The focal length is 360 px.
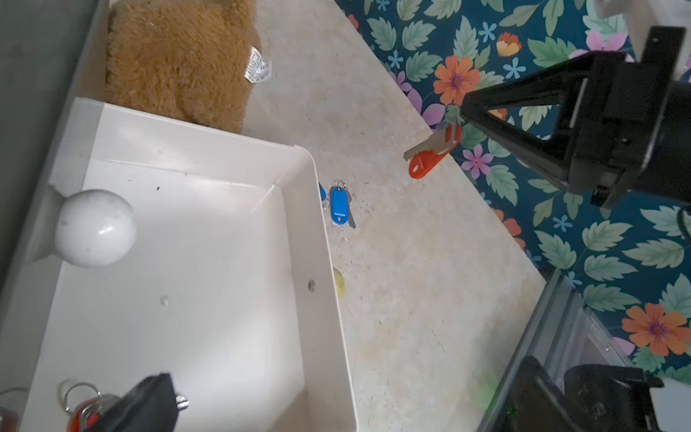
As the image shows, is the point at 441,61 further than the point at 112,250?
Yes

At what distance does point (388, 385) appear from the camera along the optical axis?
1.279ft

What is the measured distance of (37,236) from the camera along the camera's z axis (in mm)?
110

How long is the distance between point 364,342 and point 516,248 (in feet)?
1.23

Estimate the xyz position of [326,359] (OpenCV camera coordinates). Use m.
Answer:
(-0.013, 0.091, 0.255)

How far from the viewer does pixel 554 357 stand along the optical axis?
549 mm

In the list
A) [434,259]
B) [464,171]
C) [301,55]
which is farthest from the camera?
[464,171]

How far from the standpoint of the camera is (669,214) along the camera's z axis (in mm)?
540

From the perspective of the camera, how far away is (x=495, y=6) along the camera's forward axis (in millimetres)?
566

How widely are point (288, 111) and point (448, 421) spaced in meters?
0.40

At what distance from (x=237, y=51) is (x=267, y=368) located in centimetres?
23.8

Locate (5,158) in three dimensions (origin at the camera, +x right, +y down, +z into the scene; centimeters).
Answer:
(-10.4, -1.7, 11.1)

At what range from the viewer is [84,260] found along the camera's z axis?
140 mm

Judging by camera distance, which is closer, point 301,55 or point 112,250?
point 112,250

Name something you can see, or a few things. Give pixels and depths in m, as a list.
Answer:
- white drawer (214,281): 0.265 m
- red-tagged key (431,158): 0.241 m
- white round knob (95,227): 0.138 m

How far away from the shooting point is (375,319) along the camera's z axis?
417mm

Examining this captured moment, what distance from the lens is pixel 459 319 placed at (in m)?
0.49

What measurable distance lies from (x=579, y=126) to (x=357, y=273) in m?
0.30
